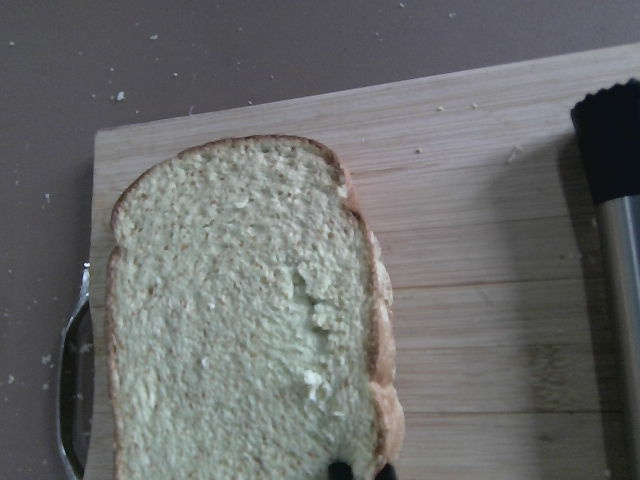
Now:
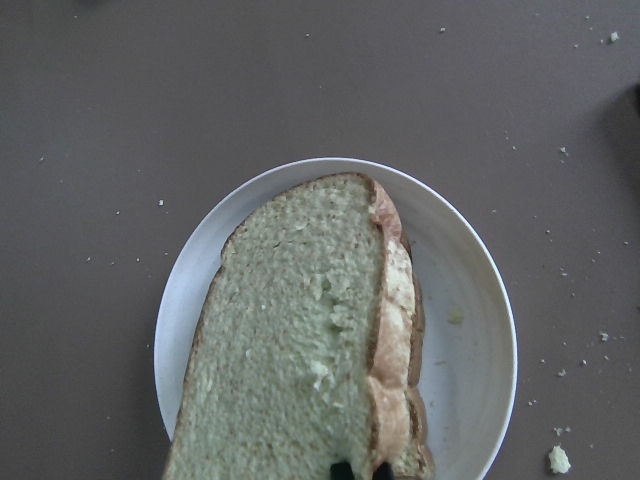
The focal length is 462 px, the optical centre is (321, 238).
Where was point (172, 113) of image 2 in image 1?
out of view
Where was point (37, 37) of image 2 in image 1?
out of view
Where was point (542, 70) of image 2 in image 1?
[50, 115]
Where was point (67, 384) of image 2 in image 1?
out of view
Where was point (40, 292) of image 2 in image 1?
out of view
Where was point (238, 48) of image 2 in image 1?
out of view
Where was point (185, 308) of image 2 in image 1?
out of view
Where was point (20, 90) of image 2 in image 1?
out of view
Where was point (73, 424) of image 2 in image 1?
out of view
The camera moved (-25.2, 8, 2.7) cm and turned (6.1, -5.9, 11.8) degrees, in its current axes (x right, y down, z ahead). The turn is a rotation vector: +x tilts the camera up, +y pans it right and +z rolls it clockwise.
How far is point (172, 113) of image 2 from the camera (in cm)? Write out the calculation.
Same point in image 1: out of view, so can't triangulate
Estimated depth: about 34.7 cm
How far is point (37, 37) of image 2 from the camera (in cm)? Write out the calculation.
Same point in image 1: out of view, so can't triangulate
Estimated depth: about 43.6 cm
